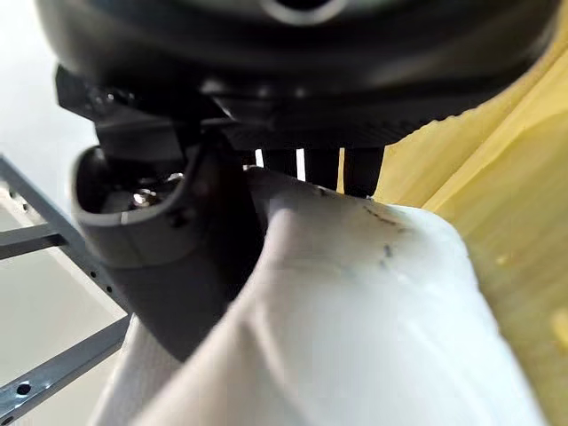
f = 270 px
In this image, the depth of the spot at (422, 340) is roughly 6 cm.
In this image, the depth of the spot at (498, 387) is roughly 6 cm.
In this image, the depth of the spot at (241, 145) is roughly 7 cm.
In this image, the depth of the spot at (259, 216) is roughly 7 cm.
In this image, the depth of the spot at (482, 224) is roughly 11 cm.
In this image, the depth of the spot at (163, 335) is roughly 6 cm.
